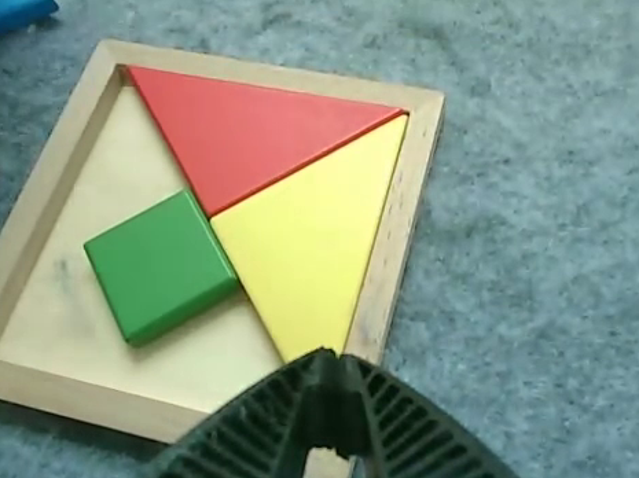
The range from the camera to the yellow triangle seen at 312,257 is 17 cm.
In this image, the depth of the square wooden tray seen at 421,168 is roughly 18 cm.
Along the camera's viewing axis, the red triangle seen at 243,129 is 20 cm out.
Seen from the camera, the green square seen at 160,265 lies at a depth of 18 cm.
